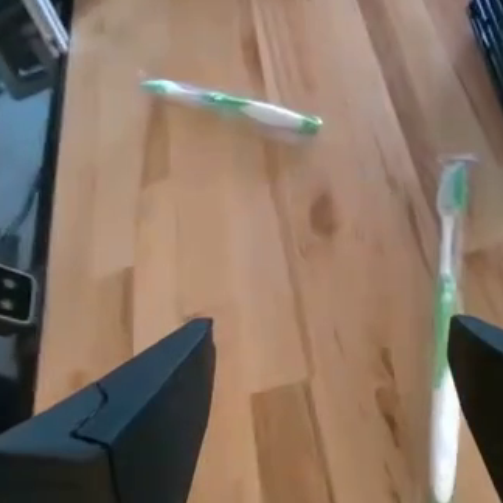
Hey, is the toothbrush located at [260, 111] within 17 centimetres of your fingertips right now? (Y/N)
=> N.
